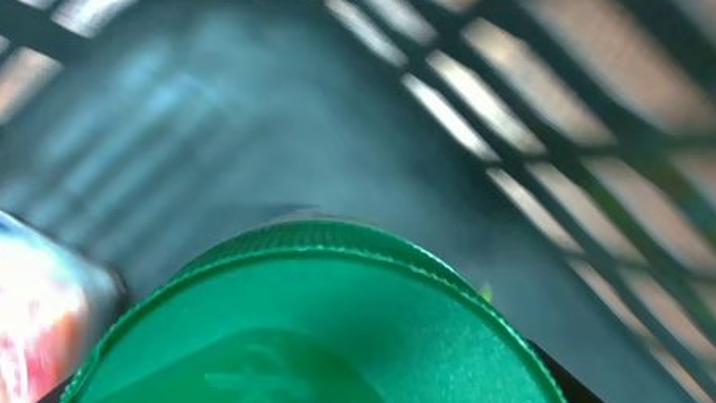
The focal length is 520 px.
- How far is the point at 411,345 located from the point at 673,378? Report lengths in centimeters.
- Roughly 14.5 centimeters in a straight line.
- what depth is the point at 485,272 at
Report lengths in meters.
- The camera is 0.173 meters from the point at 485,272.
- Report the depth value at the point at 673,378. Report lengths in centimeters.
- Estimated at 16.8 centimeters.
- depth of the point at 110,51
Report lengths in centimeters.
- Around 15.5 centimeters.
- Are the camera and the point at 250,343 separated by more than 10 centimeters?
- no
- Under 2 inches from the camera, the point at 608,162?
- no
